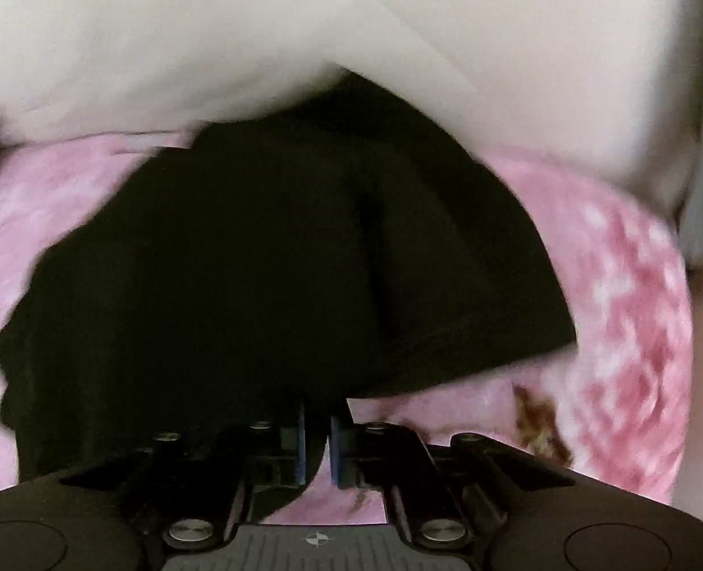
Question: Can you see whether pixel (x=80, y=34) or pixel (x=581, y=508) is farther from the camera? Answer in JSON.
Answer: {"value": "pixel (x=80, y=34)"}

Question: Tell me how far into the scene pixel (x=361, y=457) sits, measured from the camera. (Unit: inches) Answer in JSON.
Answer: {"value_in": 3.6}

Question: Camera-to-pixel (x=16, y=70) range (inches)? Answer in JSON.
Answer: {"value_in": 11.3}

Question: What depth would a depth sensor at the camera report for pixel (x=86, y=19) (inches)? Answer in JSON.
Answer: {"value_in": 9.7}

